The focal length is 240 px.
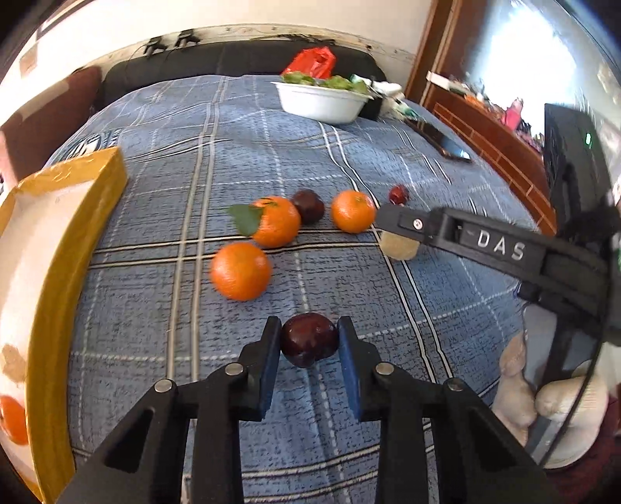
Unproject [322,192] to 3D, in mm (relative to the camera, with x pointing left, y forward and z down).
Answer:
(-12, 218, -65)

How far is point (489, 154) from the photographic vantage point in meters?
0.726

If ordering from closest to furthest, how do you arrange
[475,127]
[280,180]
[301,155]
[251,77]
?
[280,180] → [301,155] → [251,77] → [475,127]

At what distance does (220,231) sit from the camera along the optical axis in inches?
6.73

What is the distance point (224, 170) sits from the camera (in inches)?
8.54

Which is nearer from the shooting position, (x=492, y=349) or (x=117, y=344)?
(x=117, y=344)

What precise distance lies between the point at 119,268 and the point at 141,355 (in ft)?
0.235

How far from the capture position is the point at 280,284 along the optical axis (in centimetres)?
15.2

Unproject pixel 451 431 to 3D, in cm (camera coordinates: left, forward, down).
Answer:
(-4.0, 4.6, 4.9)

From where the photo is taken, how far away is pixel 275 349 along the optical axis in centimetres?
9.6

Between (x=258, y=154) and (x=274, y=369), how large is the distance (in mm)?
206

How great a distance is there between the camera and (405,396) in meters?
0.063

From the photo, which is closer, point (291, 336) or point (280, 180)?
point (291, 336)

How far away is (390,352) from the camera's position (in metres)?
0.134

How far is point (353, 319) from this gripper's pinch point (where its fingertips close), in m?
0.031

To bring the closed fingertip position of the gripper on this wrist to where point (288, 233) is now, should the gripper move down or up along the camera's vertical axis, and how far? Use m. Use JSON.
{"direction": "up", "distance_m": 0.053}

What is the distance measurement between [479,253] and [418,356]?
89 millimetres

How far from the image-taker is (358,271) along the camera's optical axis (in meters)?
0.169

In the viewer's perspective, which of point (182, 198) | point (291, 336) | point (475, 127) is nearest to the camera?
point (291, 336)

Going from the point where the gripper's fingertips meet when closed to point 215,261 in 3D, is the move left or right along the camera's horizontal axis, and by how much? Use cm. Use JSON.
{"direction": "left", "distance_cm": 5.3}

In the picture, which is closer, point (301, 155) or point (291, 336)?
point (291, 336)

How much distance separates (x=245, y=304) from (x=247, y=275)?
23 millimetres

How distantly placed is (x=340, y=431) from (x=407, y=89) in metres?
1.814

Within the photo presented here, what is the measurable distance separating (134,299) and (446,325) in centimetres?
21.9

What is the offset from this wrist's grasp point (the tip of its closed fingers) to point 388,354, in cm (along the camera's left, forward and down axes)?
(-4.9, 0.3, 2.3)

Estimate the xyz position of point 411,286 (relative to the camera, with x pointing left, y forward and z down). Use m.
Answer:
(-0.077, 0.168, 0.019)

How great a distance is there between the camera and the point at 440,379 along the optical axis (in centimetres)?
12.4
